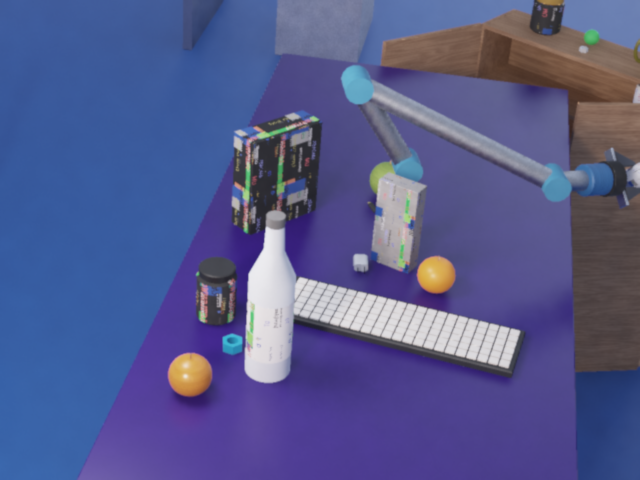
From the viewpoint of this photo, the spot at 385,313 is 2.2 m away.
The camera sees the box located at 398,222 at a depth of 2.3 m.
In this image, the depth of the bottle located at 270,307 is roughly 1.9 m.
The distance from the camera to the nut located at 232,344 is 2.1 m.
